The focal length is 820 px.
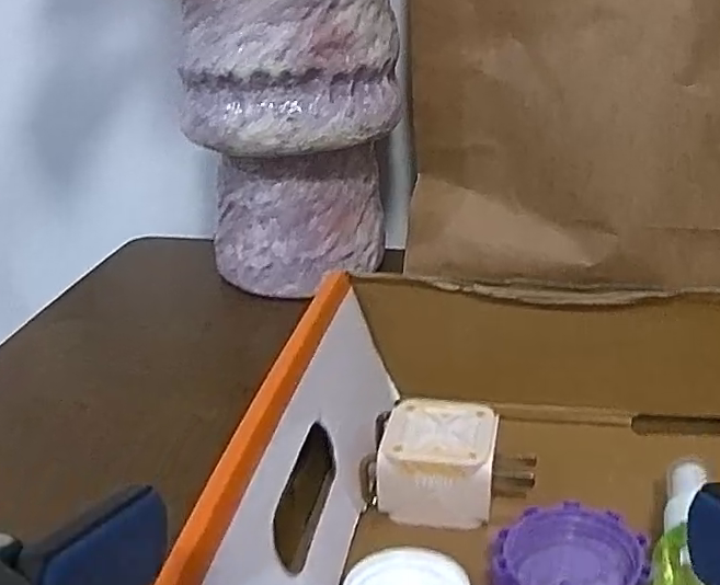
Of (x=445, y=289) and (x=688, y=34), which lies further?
(x=688, y=34)

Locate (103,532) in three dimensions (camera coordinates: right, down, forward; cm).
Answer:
(-3.9, 3.6, 11.7)

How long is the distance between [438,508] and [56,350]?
25.8 cm

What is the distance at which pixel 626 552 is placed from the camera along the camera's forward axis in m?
0.253

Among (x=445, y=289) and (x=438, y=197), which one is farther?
(x=438, y=197)

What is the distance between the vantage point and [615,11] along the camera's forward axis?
0.420 meters

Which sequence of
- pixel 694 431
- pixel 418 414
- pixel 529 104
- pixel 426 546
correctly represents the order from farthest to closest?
1. pixel 529 104
2. pixel 694 431
3. pixel 418 414
4. pixel 426 546

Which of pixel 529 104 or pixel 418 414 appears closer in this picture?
pixel 418 414

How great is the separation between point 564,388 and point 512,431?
0.100 ft

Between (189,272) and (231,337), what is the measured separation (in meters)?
0.103

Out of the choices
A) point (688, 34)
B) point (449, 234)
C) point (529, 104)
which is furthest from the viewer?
point (449, 234)

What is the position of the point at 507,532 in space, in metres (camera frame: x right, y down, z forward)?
(0.049, 0.082, 0.266)

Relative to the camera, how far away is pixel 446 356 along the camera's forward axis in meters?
0.361

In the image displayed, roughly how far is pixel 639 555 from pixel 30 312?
60.7 centimetres

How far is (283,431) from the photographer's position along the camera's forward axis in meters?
0.261

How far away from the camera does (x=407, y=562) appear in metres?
0.260

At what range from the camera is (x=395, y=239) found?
55.0 centimetres

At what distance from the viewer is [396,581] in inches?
9.98

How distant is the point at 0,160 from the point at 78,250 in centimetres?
10.6

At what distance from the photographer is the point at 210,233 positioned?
62.2 cm

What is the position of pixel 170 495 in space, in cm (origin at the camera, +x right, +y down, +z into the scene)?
(-8.0, 8.4, 32.9)

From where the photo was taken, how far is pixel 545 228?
18.58 inches

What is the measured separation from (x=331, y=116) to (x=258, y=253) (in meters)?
0.098
